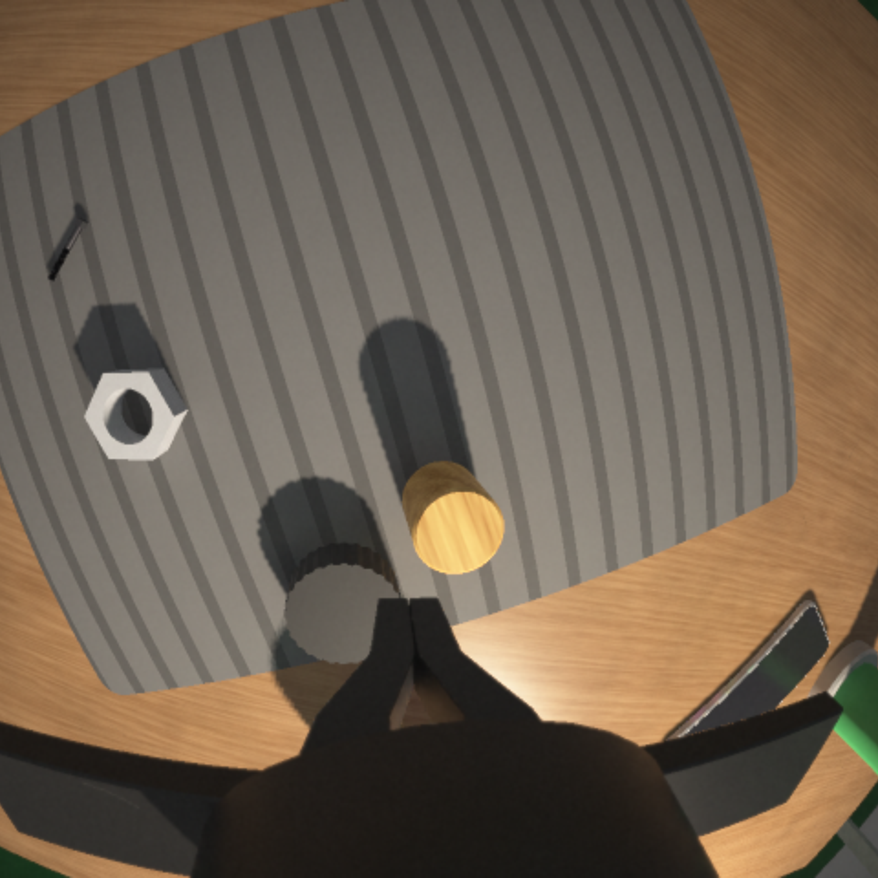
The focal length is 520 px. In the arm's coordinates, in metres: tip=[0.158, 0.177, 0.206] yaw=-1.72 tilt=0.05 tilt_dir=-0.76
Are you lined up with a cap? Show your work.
Cap: at (337, 600)
Spot straight below the gripper: (374, 462)
Gap right in the picture: about -0.017 m
Gap up in the picture: about -0.059 m
Picture right, in the arm's axes = (cos(yaw), sin(yaw)) = (cos(-1.72), sin(-1.72)) = (-0.149, -0.989)
Picture up, in the arm's axes = (-sin(yaw), cos(yaw)) = (0.989, -0.149)
Move = gap right * picture right + gap up * picture up = -0.017 * (-0.149, -0.989) + (-0.059) * (0.989, -0.149) = (-0.056, 0.026) m
Goal = tip + move = (0.158, 0.177) + (-0.056, 0.026) = (0.102, 0.203) m
Length of the move = sqrt((-0.056)^2 + 0.026^2) = 0.062 m
Lined up (within 0.02 m)? 0.062 >= 0.02, so no
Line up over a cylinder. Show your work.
Cylinder: at (450, 518)
Spot straight below the gripper: (374, 462)
Gap right in the picture: about 0.027 m
Gap up in the picture: about -0.012 m
Picture right, in the arm's axes = (cos(yaw), sin(yaw)) = (cos(-1.72), sin(-1.72)) = (-0.149, -0.989)
Picture up, in the arm's axes = (-sin(yaw), cos(yaw)) = (0.989, -0.149)
Move = gap right * picture right + gap up * picture up = 0.027 * (-0.149, -0.989) + (-0.012) * (0.989, -0.149) = (-0.016, -0.025) m
Goal = tip + move = (0.158, 0.177) + (-0.016, -0.025) = (0.142, 0.152) m
Length of the move = sqrt((-0.016)^2 + (-0.025)^2) = 0.030 m
Lined up before the move (within 0.02 m)? 0.030 >= 0.02, so no
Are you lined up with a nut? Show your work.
Nut: at (114, 421)
Spot straight below the gripper: (374, 462)
Gap right in the picture: about -0.121 m
Gap up in the picture: about 0.020 m
Picture right, in the arm's axes = (cos(yaw), sin(yaw)) = (cos(-1.72), sin(-1.72)) = (-0.149, -0.989)
Picture up, in the arm's axes = (-sin(yaw), cos(yaw)) = (0.989, -0.149)
Move = gap right * picture right + gap up * picture up = -0.121 * (-0.149, -0.989) + 0.020 * (0.989, -0.149) = (0.038, 0.117) m
Goal = tip + move = (0.158, 0.177) + (0.038, 0.117) = (0.196, 0.294) m
Length of the move = sqrt(0.038^2 + 0.117^2) = 0.123 m
Lined up (within 0.02 m)? 0.123 >= 0.02, so no
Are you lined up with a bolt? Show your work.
Bolt: at (68, 247)
Spot straight below the gripper: (374, 462)
Gap right in the picture: about -0.147 m
Gap up in the picture: about 0.104 m
Picture right, in the arm's axes = (cos(yaw), sin(yaw)) = (cos(-1.72), sin(-1.72)) = (-0.149, -0.989)
Picture up, in the arm's axes = (-sin(yaw), cos(yaw)) = (0.989, -0.149)
Move = gap right * picture right + gap up * picture up = -0.147 * (-0.149, -0.989) + 0.104 * (0.989, -0.149) = (0.125, 0.130) m
Goal = tip + move = (0.158, 0.177) + (0.125, 0.130) = (0.283, 0.307) m
Length of the move = sqrt(0.125^2 + 0.130^2) = 0.180 m
Lined up (within 0.02 m)? 0.180 >= 0.02, so no
